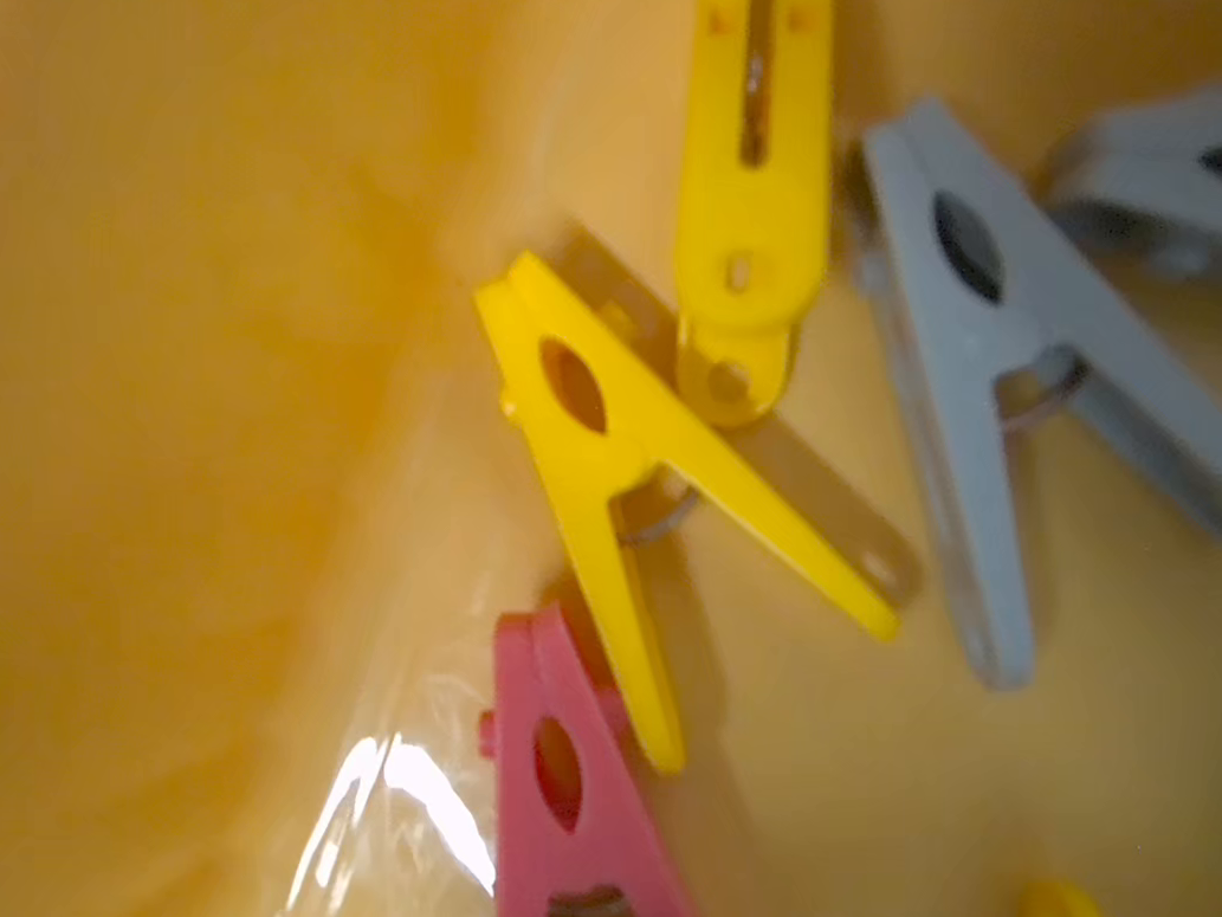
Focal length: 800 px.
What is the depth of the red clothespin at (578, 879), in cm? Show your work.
True size ≈ 1.9 cm
Opposite edges: (497, 911), (663, 847)
Apparent size = √((663 - 497)² + (911 - 847)²) = 178 px
Distance from the camera = focal length × true size / apparent size = 800 × 1.9 / 178 = 8.5 cm
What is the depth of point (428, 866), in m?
0.105
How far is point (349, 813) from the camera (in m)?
0.107
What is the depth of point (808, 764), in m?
0.095
